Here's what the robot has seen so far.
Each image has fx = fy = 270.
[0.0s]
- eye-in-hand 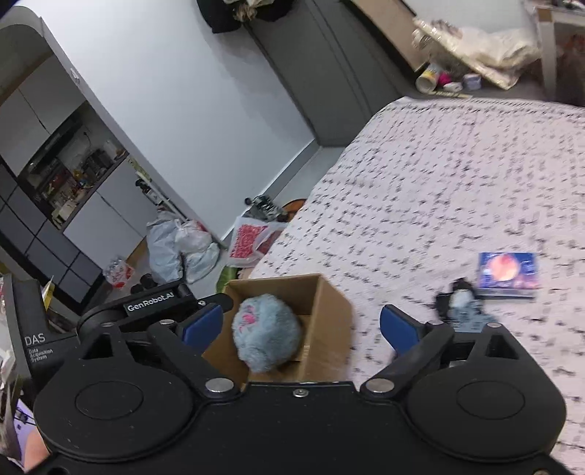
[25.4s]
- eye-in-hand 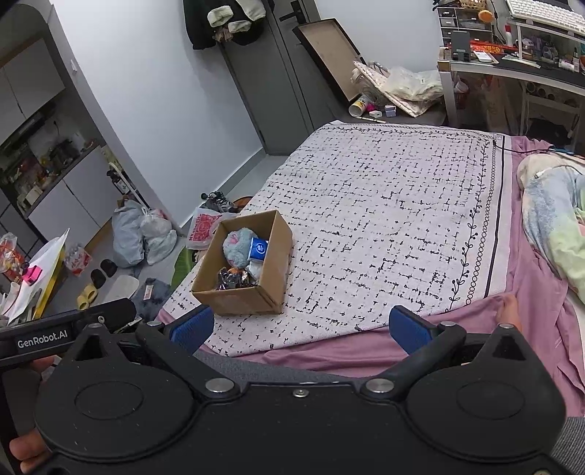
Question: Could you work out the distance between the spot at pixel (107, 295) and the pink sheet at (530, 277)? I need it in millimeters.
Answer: 2050 millimetres

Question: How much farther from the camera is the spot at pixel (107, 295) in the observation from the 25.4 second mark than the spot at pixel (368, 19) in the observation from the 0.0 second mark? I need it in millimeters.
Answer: 873 millimetres

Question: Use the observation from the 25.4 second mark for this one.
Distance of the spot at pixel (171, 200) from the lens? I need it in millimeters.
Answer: 1513 millimetres

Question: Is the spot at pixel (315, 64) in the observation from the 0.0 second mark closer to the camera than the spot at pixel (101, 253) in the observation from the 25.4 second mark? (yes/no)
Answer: yes

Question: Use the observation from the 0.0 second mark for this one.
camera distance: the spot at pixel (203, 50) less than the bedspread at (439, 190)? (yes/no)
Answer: no

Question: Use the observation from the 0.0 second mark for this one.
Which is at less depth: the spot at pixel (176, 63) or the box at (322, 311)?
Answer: the box at (322, 311)

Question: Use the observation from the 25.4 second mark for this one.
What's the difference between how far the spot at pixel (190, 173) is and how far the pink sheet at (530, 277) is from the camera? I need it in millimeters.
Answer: 1250 millimetres

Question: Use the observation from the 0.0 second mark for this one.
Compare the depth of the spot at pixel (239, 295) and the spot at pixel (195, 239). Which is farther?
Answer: the spot at pixel (195, 239)

